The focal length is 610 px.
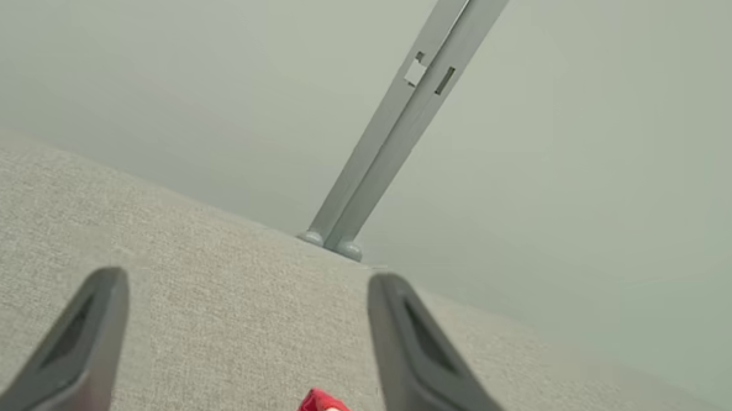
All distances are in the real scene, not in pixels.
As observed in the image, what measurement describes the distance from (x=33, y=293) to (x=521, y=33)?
601 millimetres

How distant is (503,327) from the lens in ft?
1.597

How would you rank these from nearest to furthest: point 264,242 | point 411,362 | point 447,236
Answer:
point 411,362
point 264,242
point 447,236

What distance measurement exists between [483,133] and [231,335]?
528 millimetres

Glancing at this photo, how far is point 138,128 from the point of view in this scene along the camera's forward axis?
652 mm

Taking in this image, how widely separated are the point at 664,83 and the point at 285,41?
0.435 meters

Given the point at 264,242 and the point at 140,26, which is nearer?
the point at 264,242

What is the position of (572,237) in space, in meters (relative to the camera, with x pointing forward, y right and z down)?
(0.858, 0.260, 0.044)

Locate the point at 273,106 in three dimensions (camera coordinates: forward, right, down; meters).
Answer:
(0.681, -0.102, -0.110)

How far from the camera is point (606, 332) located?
0.949 meters

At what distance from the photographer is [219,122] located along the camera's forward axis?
2.212ft

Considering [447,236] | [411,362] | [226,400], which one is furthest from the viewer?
[447,236]

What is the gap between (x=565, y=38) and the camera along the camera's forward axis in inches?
28.67

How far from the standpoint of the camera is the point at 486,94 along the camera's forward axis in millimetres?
739

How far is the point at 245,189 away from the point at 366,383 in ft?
1.437

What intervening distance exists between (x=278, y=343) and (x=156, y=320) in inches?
2.65

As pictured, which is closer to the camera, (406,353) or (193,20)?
(406,353)

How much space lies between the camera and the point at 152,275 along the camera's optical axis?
304 mm

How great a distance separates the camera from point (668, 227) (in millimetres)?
880

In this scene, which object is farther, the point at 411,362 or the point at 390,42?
the point at 390,42

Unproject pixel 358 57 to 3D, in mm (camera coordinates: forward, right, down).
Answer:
(680, -10, -158)

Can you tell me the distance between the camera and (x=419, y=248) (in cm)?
81.8

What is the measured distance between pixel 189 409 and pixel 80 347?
6.92 inches
